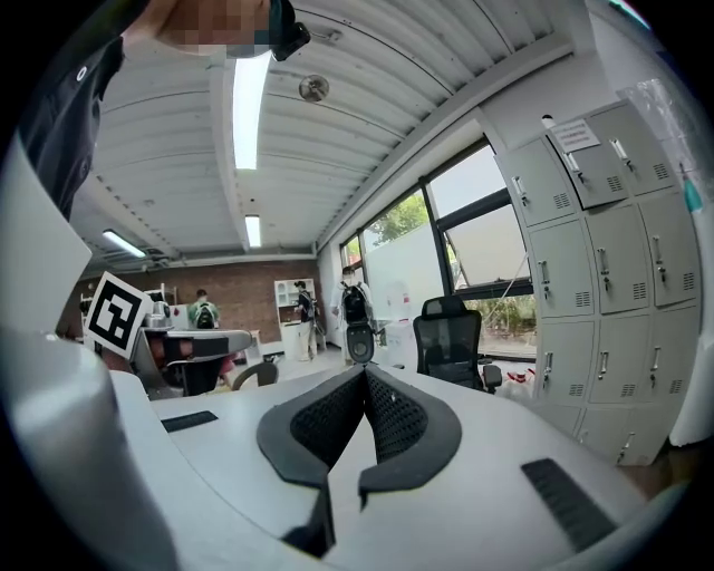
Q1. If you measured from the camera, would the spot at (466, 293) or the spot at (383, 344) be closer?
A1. The spot at (466, 293).

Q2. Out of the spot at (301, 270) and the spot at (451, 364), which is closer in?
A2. The spot at (451, 364).

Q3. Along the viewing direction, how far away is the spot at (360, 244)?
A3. 3.30 m.

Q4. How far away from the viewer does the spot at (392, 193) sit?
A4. 2.21 m.

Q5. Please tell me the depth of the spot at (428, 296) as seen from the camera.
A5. 2.04 m.

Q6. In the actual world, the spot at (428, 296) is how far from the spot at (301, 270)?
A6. 3.64 m.

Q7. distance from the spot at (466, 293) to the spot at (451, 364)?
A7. 0.83 m.

